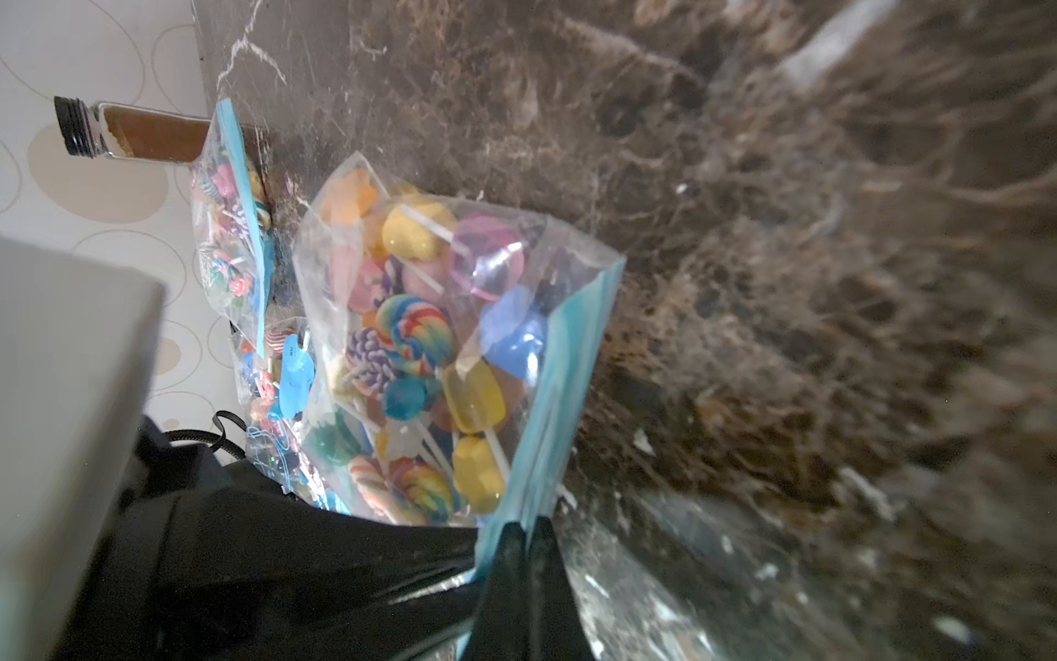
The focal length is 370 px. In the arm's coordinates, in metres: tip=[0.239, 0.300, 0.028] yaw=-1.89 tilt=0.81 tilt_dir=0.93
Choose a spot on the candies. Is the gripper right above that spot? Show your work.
Candies: at (412, 332)
Going straight down, the gripper lands at: (573, 504)
Gap right in the picture ≈ -0.051 m
Gap up in the picture ≈ 0.042 m
Picture right, in the arm's axes = (cos(yaw), sin(yaw)) = (cos(-1.89), sin(-1.89)) = (-0.314, -0.949)
Picture up, in the arm's axes = (-sin(yaw), cos(yaw)) = (0.949, -0.314)
Move = gap right × picture right + gap up × picture up = -0.051 × (-0.314, -0.949) + 0.042 × (0.949, -0.314) = (0.056, 0.035) m
New position = tip + move = (0.239, 0.300) + (0.056, 0.035) = (0.295, 0.335) m
Distance to move = √(0.056² + 0.035²) = 0.066 m
Lined up (within 0.02 m)? 0.066 ≥ 0.02, so no
